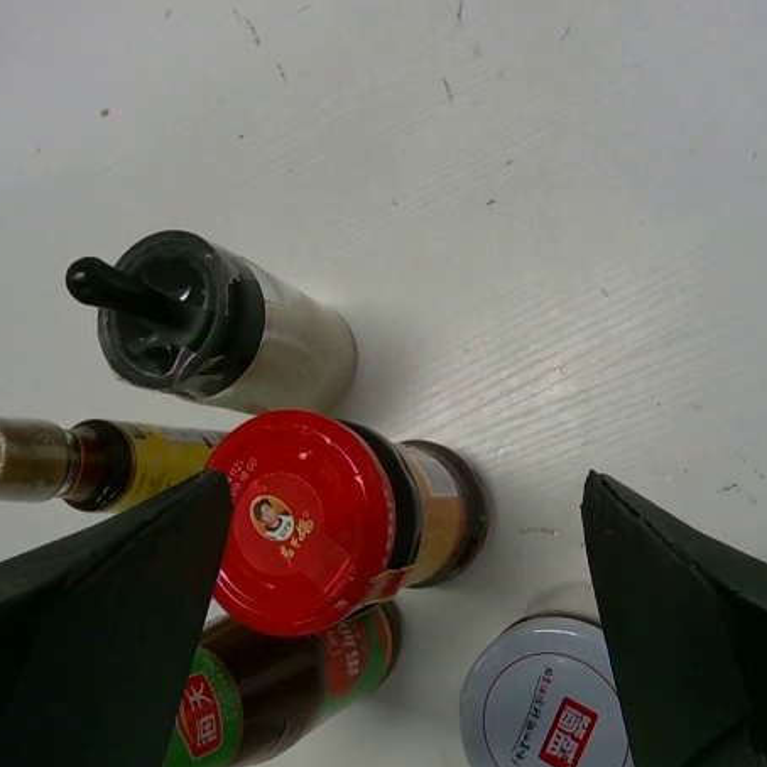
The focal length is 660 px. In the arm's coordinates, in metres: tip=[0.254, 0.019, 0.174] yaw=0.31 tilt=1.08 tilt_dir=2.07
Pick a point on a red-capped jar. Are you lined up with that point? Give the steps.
Red-capped jar: at (352, 516)
Spot straight below the gripper: (536, 505)
Gap right in the picture ≈ -0.027 m
Gap up in the picture ≈ -0.006 m
Picture right, in the arm's axes = (cos(yaw), sin(yaw)) = (cos(0.31), sin(0.31)) = (0.952, 0.305)
Picture up, in the arm's axes = (-sin(yaw), cos(yaw)) = (-0.305, 0.952)
Move = gap right × picture right + gap up × picture up = -0.027 × (0.952, 0.305) + (-0.006) × (-0.305, 0.952) = (-0.024, -0.014) m
Goal = tip + move = (0.254, 0.019) + (-0.024, -0.014) = (0.230, 0.005) m
Distance to move = √((-0.024)² + (-0.014)²) = 0.028 m
Lined up (within 0.02 m)? 0.028 ≥ 0.02, so no
